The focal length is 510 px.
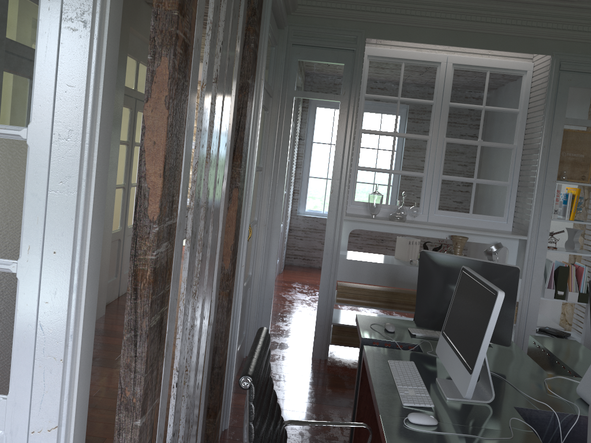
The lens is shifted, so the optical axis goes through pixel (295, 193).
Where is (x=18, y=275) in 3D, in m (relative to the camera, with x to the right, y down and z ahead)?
(-0.89, 0.26, 1.64)

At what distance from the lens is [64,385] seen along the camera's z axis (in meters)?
1.65

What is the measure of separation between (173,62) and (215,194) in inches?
39.3

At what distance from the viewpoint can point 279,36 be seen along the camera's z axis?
13.0 feet

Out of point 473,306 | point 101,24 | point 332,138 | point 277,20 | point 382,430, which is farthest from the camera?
point 332,138

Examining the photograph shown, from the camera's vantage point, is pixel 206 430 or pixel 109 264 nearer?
pixel 206 430

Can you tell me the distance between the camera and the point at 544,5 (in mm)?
3882

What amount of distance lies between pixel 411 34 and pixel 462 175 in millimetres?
1292

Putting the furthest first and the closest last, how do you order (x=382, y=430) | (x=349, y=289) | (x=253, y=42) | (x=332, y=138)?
(x=332, y=138)
(x=349, y=289)
(x=253, y=42)
(x=382, y=430)

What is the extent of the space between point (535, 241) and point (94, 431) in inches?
135

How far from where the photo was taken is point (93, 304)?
1725mm

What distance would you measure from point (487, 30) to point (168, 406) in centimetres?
358

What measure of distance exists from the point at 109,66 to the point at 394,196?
3257 millimetres

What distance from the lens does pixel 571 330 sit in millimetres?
4634

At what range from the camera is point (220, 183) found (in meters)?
2.33

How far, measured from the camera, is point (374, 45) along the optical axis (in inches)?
176

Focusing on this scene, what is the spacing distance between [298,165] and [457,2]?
4.31m

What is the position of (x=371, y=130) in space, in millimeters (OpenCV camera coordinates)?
(670, -551, 4476)

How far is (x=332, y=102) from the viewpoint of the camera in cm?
800

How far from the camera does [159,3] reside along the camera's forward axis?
130 centimetres

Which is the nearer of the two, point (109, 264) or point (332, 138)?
point (109, 264)

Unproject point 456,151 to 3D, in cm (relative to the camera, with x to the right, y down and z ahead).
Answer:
(141, -36, 447)

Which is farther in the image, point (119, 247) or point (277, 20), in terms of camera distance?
point (119, 247)
